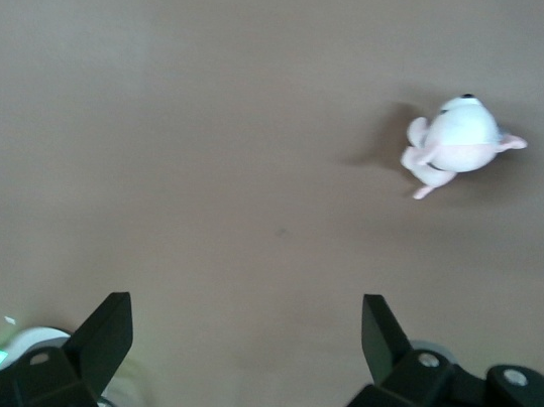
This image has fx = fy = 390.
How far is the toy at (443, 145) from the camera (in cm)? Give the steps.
Physical span ≈ 15.8 cm
Edge pixels: (403, 165), (495, 120)
Span in pixels = sqrt((495 - 403)^2 + (165 - 120)^2) = 102 px
Distance from the camera = focal length * physical span / span in pixels = 390 * 15.8 / 102 = 60.4 cm
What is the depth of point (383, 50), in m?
0.682
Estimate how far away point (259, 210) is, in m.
0.707
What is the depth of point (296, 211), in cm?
71.1
